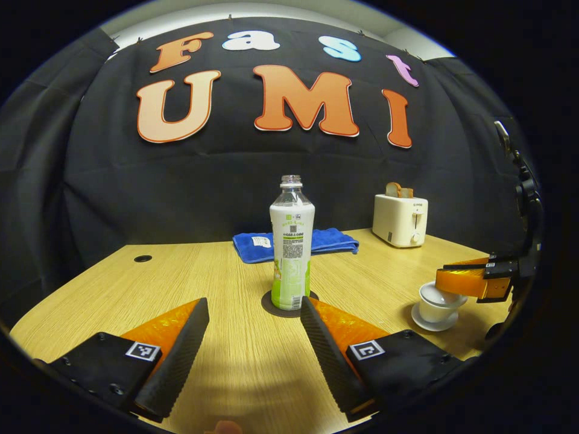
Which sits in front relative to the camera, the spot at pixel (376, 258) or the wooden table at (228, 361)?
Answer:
the wooden table at (228, 361)
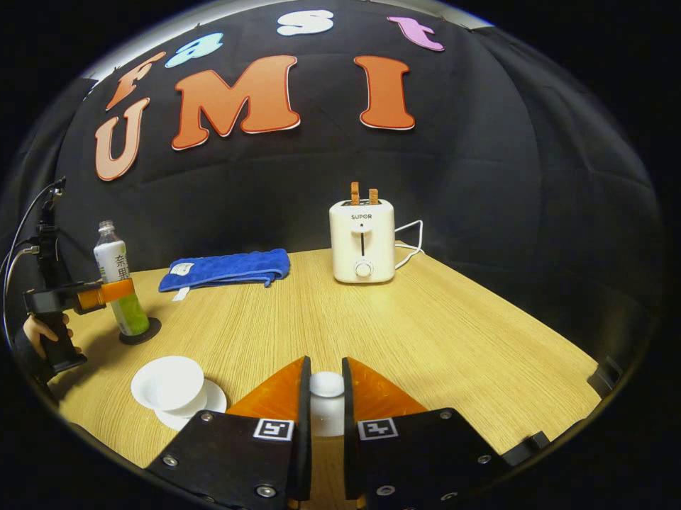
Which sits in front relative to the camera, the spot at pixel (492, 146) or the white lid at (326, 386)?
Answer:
the white lid at (326, 386)
